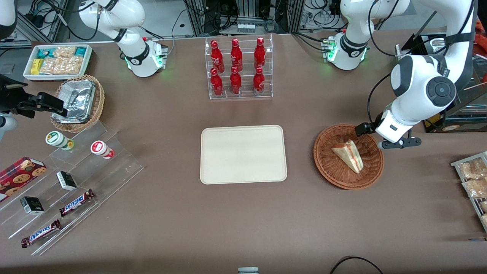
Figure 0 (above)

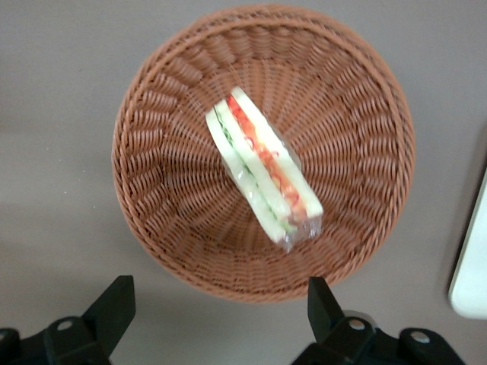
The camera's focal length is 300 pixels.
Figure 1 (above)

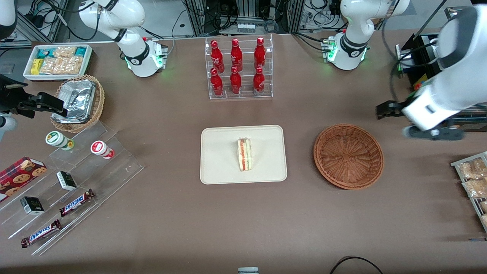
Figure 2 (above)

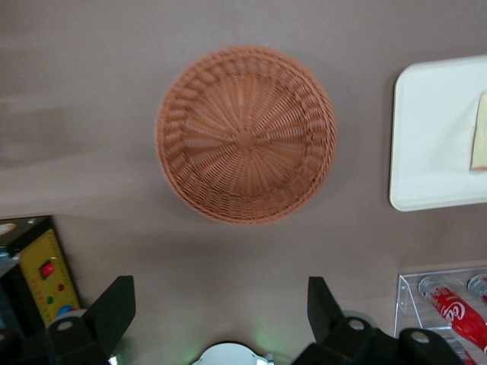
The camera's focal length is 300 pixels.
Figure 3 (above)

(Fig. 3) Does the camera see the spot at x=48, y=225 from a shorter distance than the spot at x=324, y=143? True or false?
False

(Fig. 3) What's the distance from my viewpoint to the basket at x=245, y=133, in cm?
The basket at x=245, y=133 sits about 51.4 cm away.

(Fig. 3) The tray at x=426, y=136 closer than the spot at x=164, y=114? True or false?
False

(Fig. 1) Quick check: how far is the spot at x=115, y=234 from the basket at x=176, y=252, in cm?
I get 9.2 cm.

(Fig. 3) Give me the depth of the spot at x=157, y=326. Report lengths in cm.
About 67.4 cm.

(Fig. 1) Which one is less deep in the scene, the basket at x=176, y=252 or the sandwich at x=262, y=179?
I'd say the sandwich.

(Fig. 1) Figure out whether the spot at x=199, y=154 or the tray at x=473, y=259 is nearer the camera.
Looks like the spot at x=199, y=154.

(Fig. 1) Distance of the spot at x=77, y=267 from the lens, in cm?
Approximately 36.9 cm.

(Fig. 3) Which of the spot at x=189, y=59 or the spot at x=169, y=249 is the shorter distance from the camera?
The spot at x=189, y=59.

